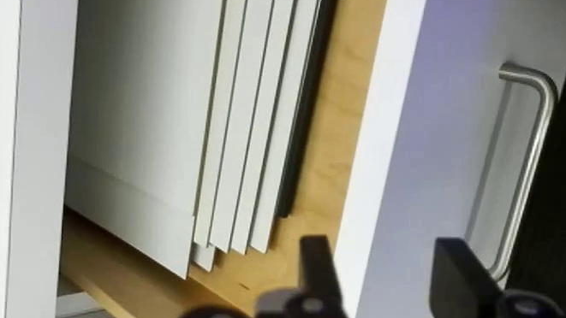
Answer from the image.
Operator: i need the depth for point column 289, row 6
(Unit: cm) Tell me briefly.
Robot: 43.6 cm.
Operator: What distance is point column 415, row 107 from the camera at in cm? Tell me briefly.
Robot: 27.6 cm or so.
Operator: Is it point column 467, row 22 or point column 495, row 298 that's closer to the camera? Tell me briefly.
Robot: Should be point column 495, row 298.
